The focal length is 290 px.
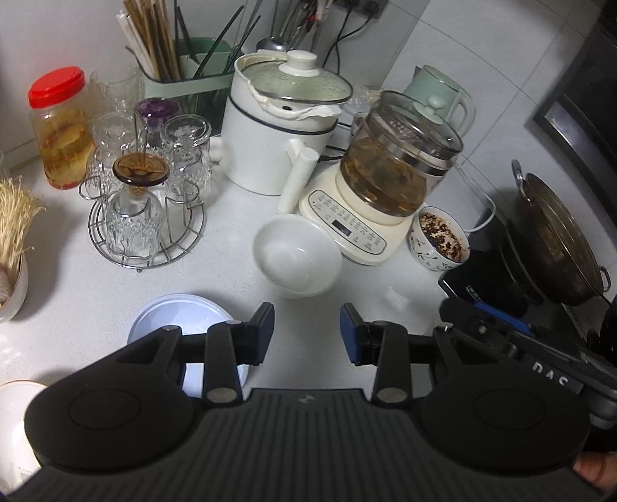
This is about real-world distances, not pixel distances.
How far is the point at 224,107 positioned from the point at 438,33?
775 mm

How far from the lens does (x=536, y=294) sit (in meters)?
0.479

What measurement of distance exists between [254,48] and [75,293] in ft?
1.619

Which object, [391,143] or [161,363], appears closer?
[161,363]

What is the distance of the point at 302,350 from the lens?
13.34 inches

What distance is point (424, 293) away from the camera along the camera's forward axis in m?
0.467

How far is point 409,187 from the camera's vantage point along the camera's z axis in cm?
41.0

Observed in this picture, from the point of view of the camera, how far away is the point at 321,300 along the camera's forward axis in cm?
39.1

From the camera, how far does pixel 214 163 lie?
0.472 meters

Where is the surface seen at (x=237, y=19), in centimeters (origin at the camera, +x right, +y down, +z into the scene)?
(-13.4, -42.3, 41.8)

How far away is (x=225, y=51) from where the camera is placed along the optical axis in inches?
16.23

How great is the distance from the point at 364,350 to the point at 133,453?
8.7 cm

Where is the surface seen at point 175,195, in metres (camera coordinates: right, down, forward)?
(-0.149, -0.053, 0.301)

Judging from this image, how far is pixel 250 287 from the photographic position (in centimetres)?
36.5

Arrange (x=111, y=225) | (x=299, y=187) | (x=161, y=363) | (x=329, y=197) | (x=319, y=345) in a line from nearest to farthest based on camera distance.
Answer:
(x=161, y=363)
(x=111, y=225)
(x=319, y=345)
(x=299, y=187)
(x=329, y=197)

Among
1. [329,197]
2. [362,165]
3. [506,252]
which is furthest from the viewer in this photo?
[506,252]

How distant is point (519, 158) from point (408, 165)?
2.082 feet

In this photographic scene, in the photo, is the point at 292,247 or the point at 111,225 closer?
the point at 111,225

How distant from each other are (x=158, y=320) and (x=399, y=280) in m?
0.366

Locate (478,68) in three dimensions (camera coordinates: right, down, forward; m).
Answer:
(0.538, -0.547, 0.667)

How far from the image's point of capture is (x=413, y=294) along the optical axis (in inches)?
18.00

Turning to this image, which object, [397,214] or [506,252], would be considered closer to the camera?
[397,214]

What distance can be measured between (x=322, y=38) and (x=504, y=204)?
29.70 inches
